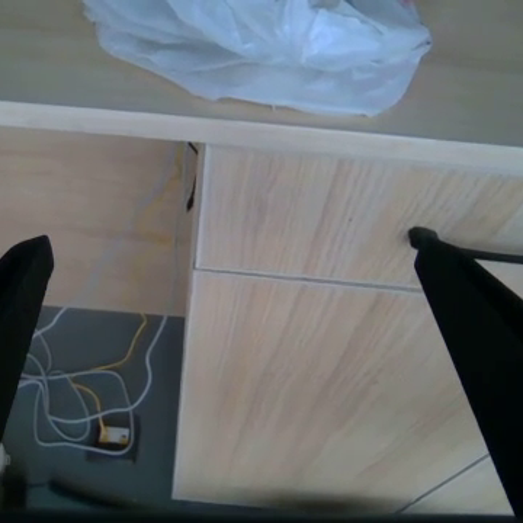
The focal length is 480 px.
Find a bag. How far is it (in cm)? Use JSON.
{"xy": [321, 57], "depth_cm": 25.2}
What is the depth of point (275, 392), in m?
0.551
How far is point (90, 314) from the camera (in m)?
1.226
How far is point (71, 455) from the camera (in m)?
1.036
